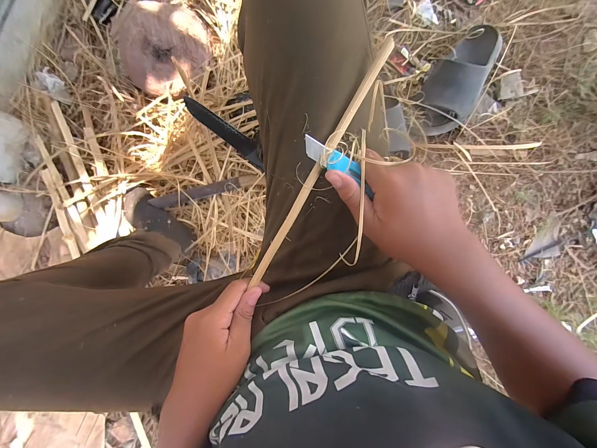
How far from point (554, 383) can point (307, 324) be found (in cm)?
21.5

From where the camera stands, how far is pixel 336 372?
20.9 cm

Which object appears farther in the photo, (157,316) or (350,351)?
(157,316)

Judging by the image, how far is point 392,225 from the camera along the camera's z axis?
0.814 feet

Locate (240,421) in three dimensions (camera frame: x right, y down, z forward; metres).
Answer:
(-0.048, 0.166, 0.220)

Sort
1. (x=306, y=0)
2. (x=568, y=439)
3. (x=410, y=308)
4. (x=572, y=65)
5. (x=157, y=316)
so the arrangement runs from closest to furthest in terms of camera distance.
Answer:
(x=568, y=439), (x=306, y=0), (x=410, y=308), (x=157, y=316), (x=572, y=65)

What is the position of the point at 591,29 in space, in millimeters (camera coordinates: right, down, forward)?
(634, -420, 569)

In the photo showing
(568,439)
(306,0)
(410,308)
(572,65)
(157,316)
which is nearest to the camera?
(568,439)

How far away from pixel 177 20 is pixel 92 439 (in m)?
1.153

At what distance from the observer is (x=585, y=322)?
1.859 ft

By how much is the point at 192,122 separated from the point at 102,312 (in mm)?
473

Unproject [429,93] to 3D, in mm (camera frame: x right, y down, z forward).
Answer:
(294, -292, 588)

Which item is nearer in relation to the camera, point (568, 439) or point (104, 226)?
point (568, 439)

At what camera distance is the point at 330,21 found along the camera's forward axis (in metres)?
0.226

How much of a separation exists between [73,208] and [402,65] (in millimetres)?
932

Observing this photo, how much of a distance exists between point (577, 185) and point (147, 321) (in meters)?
0.875

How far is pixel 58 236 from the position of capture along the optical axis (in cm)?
73.2

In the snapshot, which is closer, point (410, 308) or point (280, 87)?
point (280, 87)

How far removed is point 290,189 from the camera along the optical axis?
301mm

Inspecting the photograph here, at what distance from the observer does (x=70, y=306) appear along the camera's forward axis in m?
0.325

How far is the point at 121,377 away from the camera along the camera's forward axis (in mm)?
314

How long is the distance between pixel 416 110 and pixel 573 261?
0.487 meters

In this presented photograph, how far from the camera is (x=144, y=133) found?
2.201 ft
